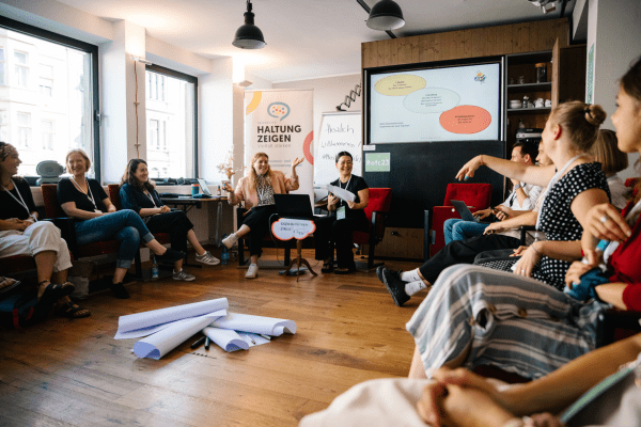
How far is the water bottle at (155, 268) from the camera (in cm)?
401.6
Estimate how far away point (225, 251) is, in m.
4.852
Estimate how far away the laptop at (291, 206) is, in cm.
392.2
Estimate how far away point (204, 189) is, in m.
5.363
